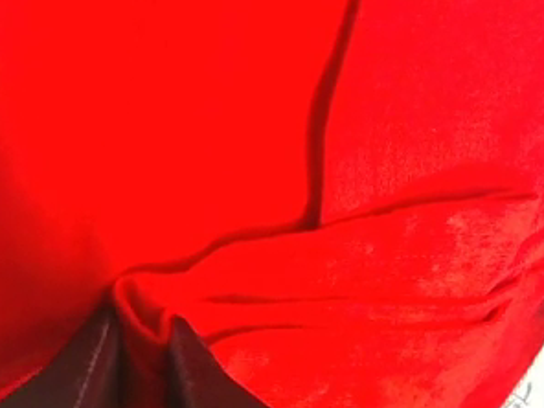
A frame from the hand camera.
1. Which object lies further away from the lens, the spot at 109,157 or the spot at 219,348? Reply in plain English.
Seen from the camera, of the spot at 109,157 and the spot at 219,348 the further one is the spot at 219,348.
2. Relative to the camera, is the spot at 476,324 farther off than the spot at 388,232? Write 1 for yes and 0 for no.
1
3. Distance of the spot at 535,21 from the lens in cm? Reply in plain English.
In camera coordinates, the spot at 535,21 has a depth of 16.3 cm.
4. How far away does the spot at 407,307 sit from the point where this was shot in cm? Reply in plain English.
In camera coordinates, the spot at 407,307 has a depth of 19.0 cm.
